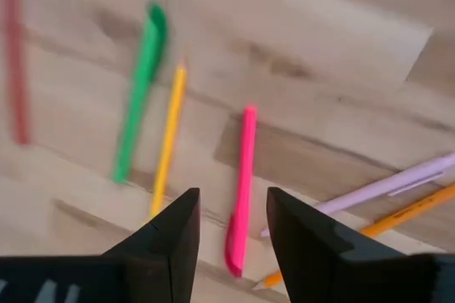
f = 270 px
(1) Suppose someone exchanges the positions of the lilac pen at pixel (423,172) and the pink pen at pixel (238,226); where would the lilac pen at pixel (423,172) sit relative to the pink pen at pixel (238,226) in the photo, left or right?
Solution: Left.
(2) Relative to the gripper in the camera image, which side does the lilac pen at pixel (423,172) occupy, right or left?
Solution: Right.
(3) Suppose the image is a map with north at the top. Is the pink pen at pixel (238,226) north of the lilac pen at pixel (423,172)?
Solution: No.
